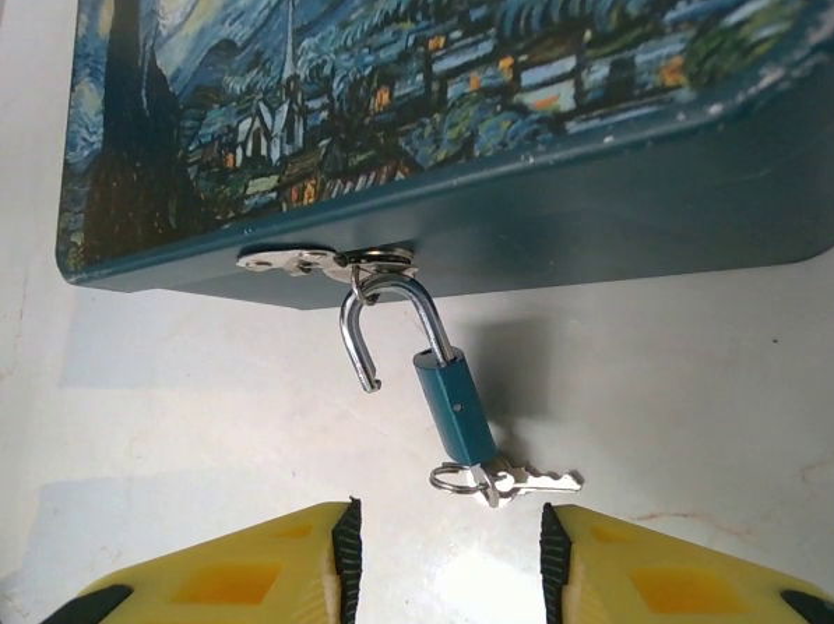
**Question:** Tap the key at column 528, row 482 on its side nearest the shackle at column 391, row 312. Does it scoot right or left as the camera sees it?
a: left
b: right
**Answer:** b

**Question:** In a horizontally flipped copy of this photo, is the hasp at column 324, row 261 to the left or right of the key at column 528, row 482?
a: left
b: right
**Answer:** b

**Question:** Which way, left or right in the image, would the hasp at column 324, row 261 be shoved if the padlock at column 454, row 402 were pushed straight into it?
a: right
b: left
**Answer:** b

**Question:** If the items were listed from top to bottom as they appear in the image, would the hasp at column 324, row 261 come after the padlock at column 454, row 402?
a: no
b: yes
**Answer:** a

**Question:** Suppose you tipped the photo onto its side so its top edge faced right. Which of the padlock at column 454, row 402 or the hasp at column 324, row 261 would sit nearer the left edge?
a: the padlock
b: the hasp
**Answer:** a

